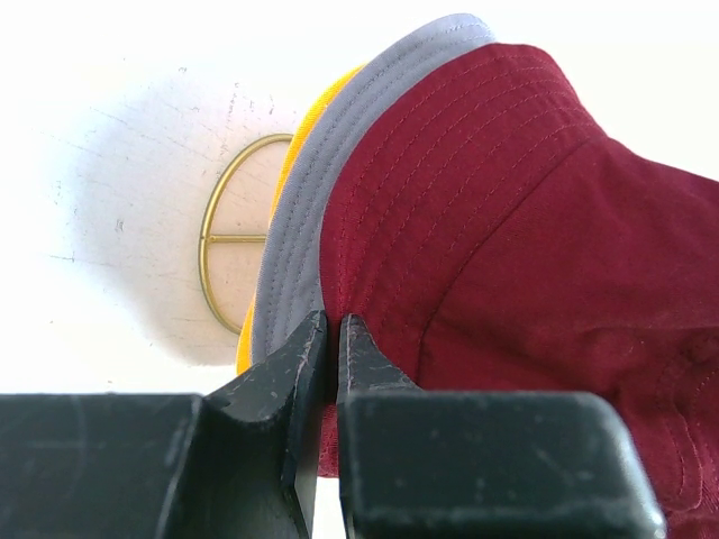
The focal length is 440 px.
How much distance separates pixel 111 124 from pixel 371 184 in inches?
5.07

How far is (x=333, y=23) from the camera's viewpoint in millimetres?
314

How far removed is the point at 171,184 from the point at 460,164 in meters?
0.151

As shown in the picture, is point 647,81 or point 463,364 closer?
point 463,364

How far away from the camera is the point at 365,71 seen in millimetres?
155

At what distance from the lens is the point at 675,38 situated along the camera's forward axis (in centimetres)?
53.7

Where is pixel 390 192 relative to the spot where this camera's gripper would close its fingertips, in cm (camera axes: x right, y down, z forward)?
(1.9, -4.6, 0.8)

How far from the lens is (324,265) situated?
14.3cm

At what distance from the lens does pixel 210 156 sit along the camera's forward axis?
0.249 metres

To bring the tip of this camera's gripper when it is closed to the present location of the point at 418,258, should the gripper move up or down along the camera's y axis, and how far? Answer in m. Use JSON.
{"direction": "up", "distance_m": 0.022}

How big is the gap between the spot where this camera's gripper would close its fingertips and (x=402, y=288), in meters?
0.030

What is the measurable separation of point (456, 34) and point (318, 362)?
13.3 cm

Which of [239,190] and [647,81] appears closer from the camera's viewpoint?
[239,190]

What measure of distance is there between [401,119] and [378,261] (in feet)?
0.168

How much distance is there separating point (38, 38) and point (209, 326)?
0.169 meters

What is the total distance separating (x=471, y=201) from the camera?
0.561 ft

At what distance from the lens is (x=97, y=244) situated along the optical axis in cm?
20.5

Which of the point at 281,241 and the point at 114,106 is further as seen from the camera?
the point at 114,106

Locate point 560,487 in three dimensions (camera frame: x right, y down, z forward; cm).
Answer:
(1.4, 1.4, 2.9)

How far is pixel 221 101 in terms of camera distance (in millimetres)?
247

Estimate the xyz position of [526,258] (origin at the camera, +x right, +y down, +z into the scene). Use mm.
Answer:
(73, -6, 182)

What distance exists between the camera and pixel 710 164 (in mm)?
793

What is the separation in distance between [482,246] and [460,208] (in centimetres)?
1.9

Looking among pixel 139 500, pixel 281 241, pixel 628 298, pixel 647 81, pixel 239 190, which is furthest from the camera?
pixel 647 81

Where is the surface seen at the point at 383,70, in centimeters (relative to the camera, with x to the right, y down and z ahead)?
(1.2, -7.2, 15.6)

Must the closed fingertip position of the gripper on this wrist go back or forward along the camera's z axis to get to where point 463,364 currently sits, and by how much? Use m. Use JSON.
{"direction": "forward", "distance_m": 0.027}

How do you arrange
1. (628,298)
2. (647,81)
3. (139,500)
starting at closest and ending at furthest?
(139,500) < (628,298) < (647,81)
